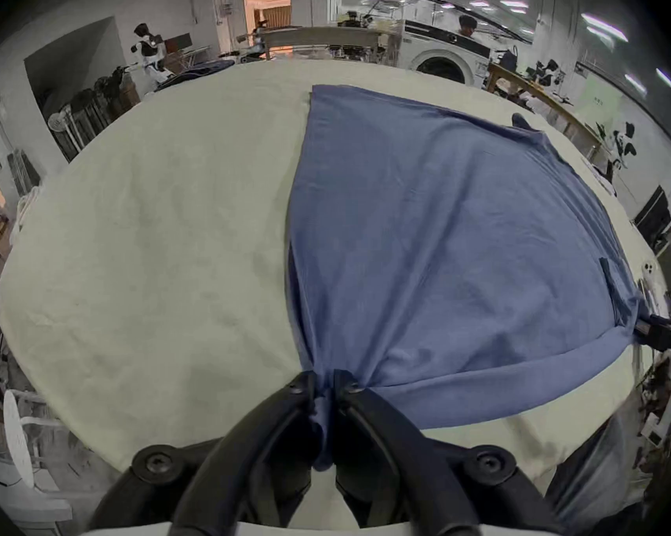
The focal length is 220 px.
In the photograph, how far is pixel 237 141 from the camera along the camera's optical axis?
0.223 m

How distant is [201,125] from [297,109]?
0.486 feet

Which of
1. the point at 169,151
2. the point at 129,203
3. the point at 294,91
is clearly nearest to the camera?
the point at 129,203

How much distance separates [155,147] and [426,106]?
17.45 inches

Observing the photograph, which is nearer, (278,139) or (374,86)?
(278,139)

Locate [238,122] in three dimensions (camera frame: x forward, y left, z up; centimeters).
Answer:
(25.1, 13.1, 20.5)

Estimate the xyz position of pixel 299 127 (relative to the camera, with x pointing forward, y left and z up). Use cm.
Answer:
(25.0, 4.4, 18.2)

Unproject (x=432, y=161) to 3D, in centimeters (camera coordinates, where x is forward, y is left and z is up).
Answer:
(20.6, -10.4, 11.2)

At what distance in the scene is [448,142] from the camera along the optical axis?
22.0 centimetres

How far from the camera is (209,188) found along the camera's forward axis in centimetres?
19.8

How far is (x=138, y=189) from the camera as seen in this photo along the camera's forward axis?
182 mm

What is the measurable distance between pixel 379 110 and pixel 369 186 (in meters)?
0.199

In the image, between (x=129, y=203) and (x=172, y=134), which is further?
(x=172, y=134)

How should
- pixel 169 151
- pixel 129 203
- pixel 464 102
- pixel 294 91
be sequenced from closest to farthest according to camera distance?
1. pixel 129 203
2. pixel 169 151
3. pixel 294 91
4. pixel 464 102

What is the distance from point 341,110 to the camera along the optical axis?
0.278 meters

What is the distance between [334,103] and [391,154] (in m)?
0.171

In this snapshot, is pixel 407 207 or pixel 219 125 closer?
pixel 407 207

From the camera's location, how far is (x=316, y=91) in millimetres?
301

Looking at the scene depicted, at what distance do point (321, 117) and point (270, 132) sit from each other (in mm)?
81

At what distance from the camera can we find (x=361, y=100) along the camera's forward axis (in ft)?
0.972

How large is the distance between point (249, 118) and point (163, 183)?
0.155m

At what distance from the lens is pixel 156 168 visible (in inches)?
7.82

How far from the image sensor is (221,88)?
36.8 centimetres
